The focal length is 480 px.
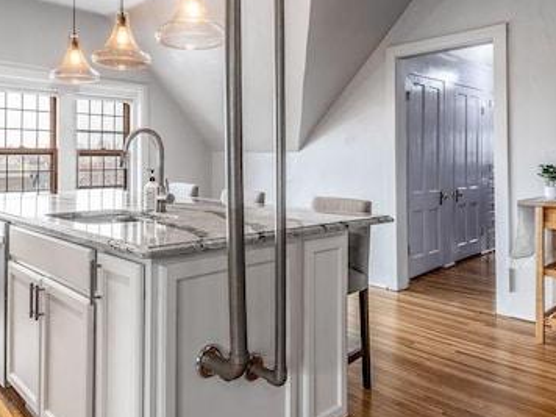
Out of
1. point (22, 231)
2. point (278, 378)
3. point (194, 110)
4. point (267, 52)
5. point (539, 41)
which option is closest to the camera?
point (278, 378)

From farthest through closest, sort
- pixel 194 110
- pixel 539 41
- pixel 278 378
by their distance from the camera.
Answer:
pixel 194 110 → pixel 539 41 → pixel 278 378

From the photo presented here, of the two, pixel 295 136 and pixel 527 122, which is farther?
pixel 295 136

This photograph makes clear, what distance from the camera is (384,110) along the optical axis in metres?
4.22

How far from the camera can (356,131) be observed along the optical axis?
4455mm

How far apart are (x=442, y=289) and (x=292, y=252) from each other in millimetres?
3010

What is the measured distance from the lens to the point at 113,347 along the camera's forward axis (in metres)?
1.52

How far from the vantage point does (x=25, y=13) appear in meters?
4.42

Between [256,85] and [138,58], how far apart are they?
204 centimetres

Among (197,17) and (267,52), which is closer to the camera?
(197,17)

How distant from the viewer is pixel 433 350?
3044mm

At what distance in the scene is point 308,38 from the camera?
3586 millimetres

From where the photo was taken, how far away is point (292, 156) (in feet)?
16.5

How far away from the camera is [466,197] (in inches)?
215

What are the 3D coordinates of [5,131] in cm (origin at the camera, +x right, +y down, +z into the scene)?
(-275, -77, 457)

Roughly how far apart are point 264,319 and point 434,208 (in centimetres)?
358

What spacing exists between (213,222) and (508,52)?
2.79m

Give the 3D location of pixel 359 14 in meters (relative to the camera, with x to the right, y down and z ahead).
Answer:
(0.65, -1.56, 3.76)

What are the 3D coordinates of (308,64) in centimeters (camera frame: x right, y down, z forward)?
(24, -118, 384)

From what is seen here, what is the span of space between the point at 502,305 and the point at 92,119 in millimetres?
4427

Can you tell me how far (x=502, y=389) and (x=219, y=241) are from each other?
6.03 feet

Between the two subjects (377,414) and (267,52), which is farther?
(267,52)

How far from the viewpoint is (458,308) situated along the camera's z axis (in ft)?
12.7
